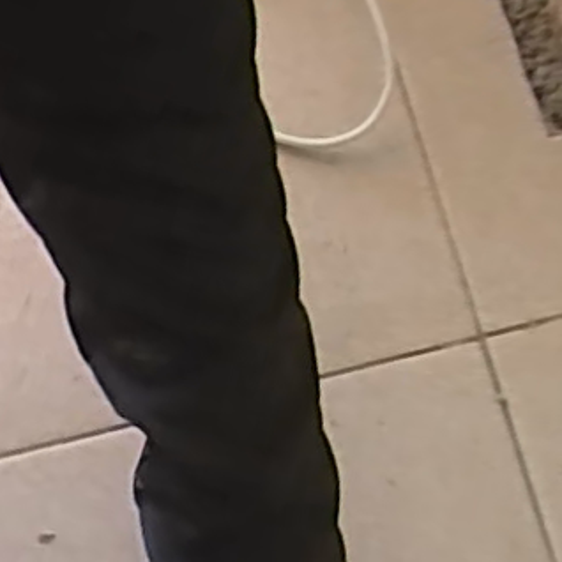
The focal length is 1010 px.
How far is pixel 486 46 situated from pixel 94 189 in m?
0.285

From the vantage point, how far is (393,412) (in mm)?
439

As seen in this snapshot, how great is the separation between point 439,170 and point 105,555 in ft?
0.739

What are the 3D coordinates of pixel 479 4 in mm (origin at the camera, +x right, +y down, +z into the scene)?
(92, -129, 485)

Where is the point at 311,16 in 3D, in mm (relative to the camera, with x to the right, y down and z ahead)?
(14, -122, 475)

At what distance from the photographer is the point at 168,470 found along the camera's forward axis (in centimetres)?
27.5

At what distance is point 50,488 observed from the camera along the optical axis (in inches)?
16.70

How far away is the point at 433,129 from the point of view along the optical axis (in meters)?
0.469

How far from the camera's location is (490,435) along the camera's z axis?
44.0 cm

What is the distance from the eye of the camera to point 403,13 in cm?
48.0

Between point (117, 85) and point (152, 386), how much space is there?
8.1cm

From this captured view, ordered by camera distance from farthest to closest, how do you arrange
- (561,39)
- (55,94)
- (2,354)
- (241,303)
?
(561,39)
(2,354)
(241,303)
(55,94)

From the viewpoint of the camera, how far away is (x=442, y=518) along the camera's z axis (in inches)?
16.91

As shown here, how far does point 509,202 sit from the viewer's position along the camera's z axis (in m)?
0.465

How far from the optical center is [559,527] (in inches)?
17.04

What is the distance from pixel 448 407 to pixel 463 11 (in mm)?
185

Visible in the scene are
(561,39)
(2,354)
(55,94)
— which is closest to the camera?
(55,94)

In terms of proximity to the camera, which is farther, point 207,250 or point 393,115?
point 393,115

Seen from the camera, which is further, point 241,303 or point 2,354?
point 2,354

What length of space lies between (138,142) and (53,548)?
9.21 inches

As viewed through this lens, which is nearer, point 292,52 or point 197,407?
point 197,407

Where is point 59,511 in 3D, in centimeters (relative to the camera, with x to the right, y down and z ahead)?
(-9.5, 9.9, 42.2)

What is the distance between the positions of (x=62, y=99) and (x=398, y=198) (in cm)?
24.6
